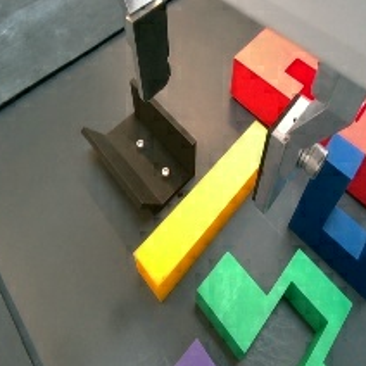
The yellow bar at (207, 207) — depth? 28.8 centimeters
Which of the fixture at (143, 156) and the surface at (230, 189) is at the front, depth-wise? the surface at (230, 189)
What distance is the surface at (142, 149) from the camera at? 36.5 centimeters
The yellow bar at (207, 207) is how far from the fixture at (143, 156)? 11.7 centimeters
